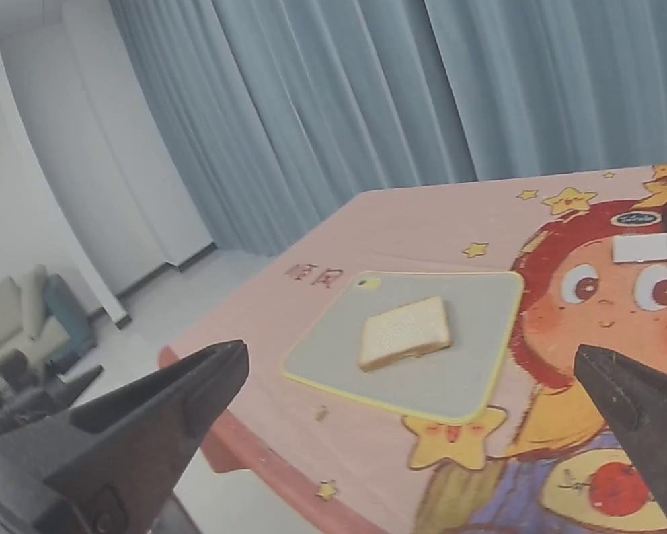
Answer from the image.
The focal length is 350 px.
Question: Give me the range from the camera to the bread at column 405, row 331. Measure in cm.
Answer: 37.8 cm

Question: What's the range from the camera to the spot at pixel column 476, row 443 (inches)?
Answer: 10.1 in

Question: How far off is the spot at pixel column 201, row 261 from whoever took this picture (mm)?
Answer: 3606 mm

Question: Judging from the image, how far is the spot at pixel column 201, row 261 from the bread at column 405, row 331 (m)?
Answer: 3.528 m

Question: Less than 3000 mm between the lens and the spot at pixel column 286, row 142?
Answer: yes

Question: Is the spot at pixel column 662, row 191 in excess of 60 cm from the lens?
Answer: no

